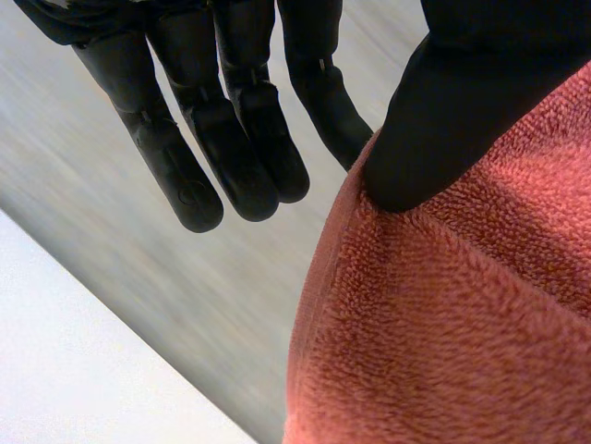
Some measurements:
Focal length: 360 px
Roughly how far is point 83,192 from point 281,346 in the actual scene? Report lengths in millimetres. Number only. 373
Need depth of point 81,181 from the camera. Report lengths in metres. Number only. 0.522
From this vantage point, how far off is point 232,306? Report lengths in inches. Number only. 22.1
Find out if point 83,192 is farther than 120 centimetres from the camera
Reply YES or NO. NO
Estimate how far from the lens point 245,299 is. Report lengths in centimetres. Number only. 55.9
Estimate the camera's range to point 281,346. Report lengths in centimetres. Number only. 56.4
